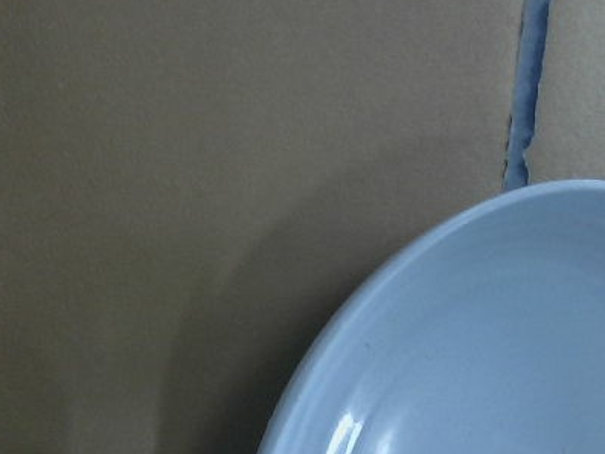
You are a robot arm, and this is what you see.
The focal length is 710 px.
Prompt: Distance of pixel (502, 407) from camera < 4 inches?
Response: no

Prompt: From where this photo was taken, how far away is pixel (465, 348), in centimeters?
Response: 21.0 centimeters

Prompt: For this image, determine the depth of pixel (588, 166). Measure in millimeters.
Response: 229 millimeters

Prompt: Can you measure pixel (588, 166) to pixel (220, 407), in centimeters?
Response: 14.0 centimeters

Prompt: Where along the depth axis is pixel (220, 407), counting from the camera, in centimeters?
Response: 18.5 centimeters

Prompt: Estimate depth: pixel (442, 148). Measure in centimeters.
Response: 20.6 centimeters

